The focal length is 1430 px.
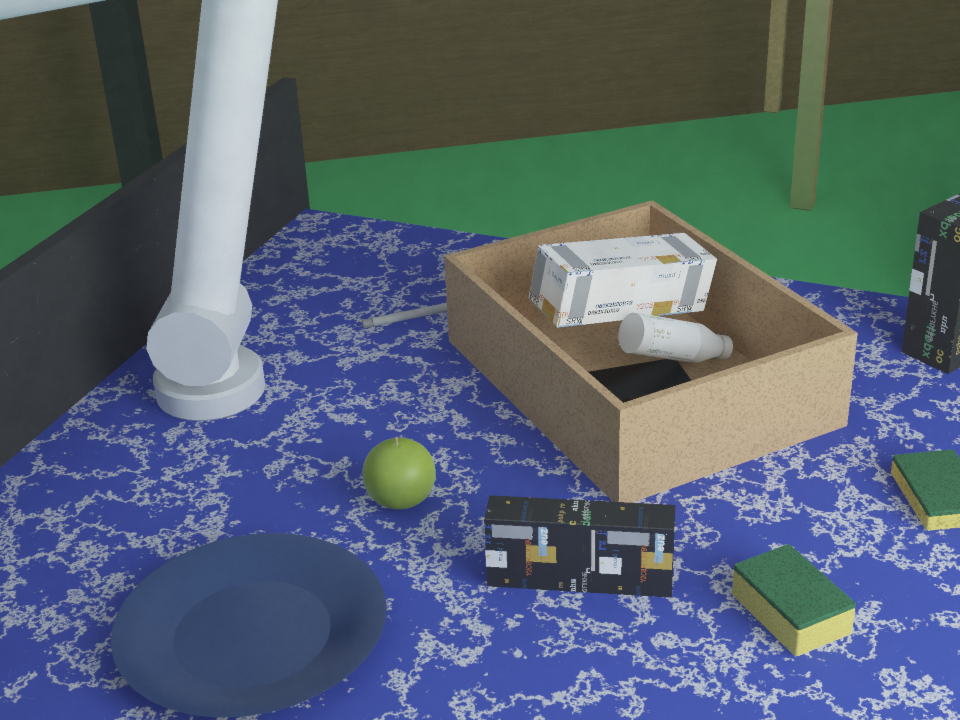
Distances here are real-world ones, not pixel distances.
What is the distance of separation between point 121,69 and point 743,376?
2.23 m

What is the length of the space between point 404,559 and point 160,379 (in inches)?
16.79

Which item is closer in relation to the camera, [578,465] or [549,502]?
[549,502]

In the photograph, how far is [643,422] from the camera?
1.45 meters

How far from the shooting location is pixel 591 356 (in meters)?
1.74

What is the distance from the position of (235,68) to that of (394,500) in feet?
1.54

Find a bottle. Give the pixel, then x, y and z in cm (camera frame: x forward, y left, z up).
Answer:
(672, 339), at (164.7, -22.2, 2.4)

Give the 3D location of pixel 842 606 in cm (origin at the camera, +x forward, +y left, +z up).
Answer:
(128.4, -32.6, -22.2)

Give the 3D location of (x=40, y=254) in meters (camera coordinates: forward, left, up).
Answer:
(1.594, 0.491, 0.118)

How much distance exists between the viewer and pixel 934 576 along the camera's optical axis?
4.499 feet

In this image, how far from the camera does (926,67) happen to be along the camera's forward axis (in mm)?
4216

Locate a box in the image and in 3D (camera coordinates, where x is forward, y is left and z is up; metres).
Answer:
(621,278), at (1.626, -0.161, 0.093)

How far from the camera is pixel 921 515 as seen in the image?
1437 millimetres

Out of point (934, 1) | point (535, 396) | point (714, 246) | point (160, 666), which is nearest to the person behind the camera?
point (160, 666)

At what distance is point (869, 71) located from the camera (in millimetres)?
4187

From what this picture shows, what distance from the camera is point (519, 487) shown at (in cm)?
152.1

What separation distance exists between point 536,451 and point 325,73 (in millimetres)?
2511

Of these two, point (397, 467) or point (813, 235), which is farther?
point (813, 235)

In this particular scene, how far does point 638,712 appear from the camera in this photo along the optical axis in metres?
1.23
